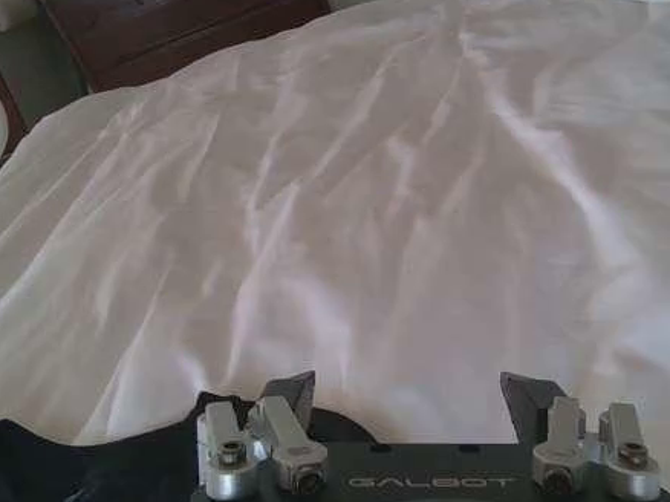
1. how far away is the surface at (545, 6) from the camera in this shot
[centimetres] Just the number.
85.1
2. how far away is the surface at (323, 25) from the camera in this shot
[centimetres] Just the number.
117.8
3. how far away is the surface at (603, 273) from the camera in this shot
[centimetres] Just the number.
36.5
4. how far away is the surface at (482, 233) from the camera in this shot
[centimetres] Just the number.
43.6
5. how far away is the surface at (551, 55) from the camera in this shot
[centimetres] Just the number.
67.1
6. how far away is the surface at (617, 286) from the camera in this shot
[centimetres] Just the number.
35.2
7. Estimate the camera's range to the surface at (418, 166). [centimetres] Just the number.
56.1
